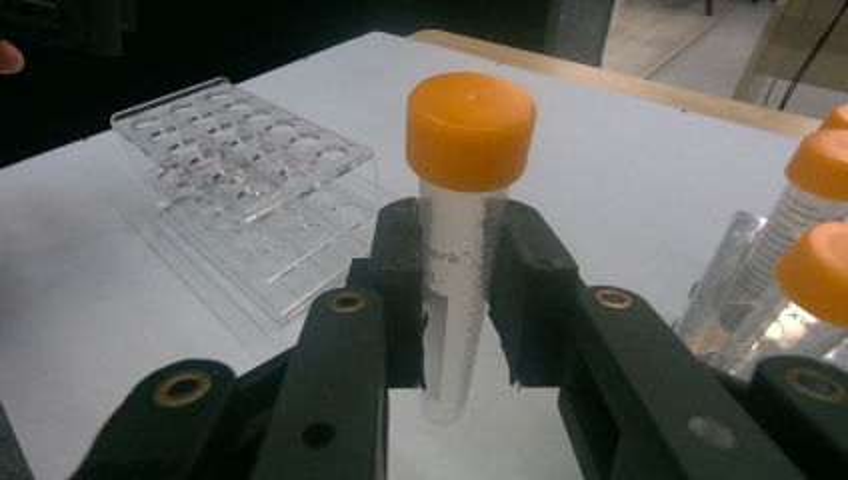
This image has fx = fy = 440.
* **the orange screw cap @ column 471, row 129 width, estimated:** 2.0 centimeters.
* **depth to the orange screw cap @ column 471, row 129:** 6.4 centimeters.
